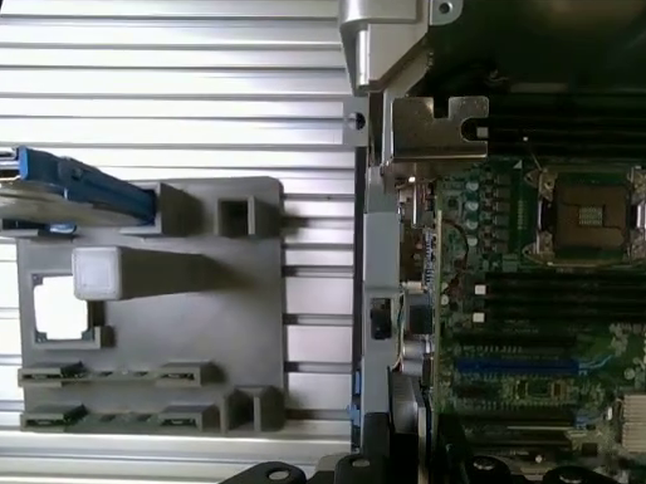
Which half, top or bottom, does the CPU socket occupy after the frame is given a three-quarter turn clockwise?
Top
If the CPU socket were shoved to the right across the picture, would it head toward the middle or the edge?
The edge
